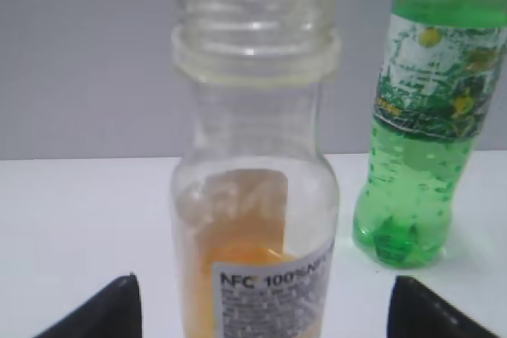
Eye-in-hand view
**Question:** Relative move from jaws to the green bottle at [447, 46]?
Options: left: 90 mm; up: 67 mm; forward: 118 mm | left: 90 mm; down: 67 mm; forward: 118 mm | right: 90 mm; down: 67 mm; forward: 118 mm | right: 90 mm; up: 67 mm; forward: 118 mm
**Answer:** right: 90 mm; up: 67 mm; forward: 118 mm

